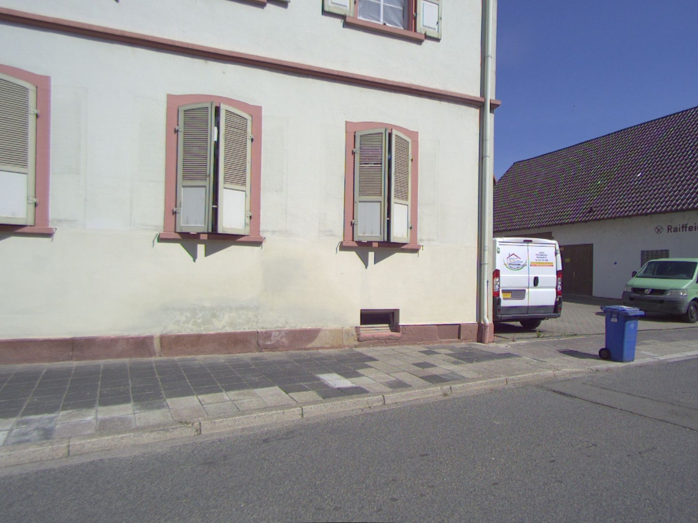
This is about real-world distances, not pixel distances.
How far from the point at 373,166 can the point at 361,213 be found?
80 centimetres

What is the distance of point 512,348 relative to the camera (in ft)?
25.9

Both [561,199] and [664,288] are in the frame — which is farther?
[561,199]

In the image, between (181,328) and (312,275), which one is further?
(312,275)

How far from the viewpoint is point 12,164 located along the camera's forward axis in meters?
5.64

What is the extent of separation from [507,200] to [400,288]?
79.2 feet

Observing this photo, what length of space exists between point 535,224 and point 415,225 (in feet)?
66.1

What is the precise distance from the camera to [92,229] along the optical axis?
19.8 feet

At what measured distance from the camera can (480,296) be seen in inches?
326

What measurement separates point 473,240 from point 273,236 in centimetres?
388

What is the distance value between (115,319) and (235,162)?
2807 millimetres

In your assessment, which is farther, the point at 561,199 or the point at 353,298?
the point at 561,199

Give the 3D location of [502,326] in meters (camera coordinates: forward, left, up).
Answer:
(10.70, -3.83, -1.57)

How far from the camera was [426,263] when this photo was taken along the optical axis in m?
7.96

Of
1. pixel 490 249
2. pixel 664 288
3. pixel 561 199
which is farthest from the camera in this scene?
pixel 561 199

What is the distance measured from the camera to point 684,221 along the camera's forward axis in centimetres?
1790

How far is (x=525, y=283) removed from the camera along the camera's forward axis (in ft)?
33.4

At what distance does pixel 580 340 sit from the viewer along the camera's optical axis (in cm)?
884

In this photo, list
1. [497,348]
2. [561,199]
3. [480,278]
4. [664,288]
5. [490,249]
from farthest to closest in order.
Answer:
[561,199]
[664,288]
[490,249]
[480,278]
[497,348]

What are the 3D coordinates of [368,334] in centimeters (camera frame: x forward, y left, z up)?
(751, -35, -122)

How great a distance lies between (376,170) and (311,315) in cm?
261

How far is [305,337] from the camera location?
23.3 ft

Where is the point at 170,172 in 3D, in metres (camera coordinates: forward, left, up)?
(6.37, 2.65, 1.26)
